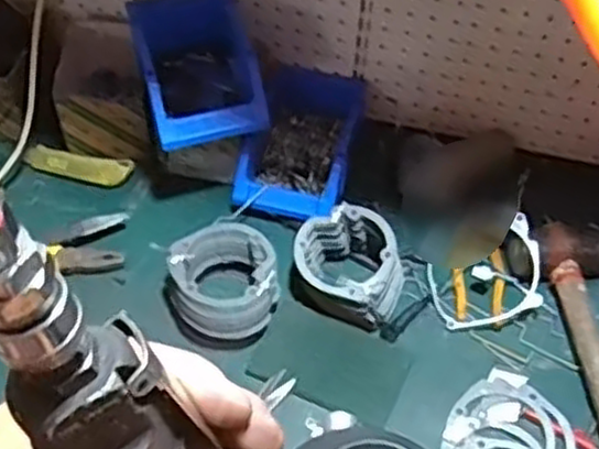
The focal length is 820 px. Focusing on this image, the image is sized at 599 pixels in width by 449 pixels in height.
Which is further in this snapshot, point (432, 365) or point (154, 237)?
point (154, 237)

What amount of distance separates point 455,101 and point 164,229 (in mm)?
366

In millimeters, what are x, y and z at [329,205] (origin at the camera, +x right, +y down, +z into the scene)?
(33, -21, 890)

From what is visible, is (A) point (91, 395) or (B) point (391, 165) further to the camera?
(B) point (391, 165)

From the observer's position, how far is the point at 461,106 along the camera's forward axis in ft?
3.150

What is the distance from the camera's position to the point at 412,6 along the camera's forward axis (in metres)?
0.872

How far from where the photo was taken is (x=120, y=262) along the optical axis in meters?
0.886

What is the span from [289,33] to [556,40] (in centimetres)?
29.7

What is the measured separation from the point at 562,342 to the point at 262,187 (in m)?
0.356

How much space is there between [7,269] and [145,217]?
0.767 metres

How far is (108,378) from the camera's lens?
224 mm

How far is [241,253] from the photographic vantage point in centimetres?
85.2

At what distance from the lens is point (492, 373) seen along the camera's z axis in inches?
32.01

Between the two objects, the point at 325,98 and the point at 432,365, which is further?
the point at 325,98

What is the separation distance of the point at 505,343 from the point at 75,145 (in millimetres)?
534

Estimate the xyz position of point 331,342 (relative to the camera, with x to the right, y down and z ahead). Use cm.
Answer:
(3.3, 12.0, 83.6)

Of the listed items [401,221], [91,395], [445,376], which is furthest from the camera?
[401,221]

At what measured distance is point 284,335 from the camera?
842 mm

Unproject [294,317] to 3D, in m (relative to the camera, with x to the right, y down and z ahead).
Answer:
(-0.005, 0.096, 0.847)

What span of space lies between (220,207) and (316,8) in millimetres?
251

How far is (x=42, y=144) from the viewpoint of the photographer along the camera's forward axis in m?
0.968

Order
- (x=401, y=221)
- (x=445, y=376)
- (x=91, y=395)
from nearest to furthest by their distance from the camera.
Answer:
(x=91, y=395)
(x=445, y=376)
(x=401, y=221)

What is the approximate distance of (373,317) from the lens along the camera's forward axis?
2.659ft
